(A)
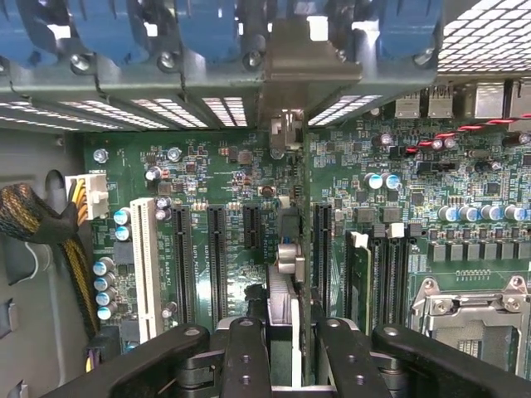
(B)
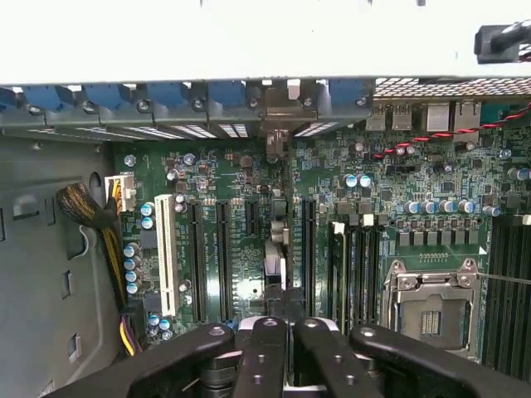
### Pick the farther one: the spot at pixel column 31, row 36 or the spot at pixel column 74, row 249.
the spot at pixel column 74, row 249

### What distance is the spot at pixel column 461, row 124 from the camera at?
20.4 cm

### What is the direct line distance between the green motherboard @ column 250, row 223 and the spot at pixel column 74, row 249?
11.0 cm

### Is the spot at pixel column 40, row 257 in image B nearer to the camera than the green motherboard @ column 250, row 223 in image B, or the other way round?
the spot at pixel column 40, row 257 in image B

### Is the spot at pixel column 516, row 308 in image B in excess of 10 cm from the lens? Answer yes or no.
yes

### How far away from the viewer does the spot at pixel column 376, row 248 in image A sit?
19.2 cm

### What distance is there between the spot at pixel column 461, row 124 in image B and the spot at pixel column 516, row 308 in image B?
15.6 cm

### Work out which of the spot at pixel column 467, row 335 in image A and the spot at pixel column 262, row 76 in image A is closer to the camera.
the spot at pixel column 262, row 76 in image A

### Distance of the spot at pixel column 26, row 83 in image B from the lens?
8.1 cm

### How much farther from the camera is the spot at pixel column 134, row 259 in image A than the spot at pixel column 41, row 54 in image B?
10.9 cm

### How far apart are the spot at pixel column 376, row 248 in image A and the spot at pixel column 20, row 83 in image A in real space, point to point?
17.8 cm

